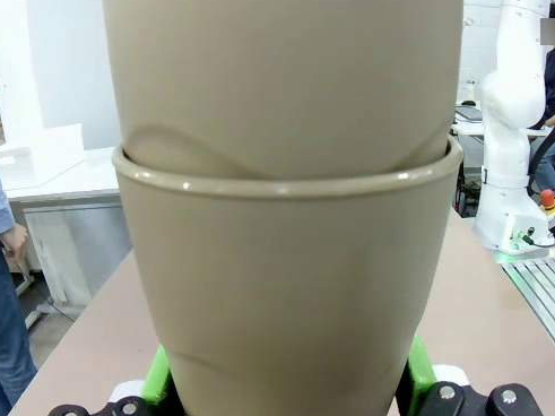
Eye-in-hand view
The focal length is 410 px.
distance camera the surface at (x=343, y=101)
0.057m
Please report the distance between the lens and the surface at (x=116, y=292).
0.565m
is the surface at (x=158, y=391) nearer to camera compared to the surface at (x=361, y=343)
no
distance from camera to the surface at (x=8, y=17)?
1.463m
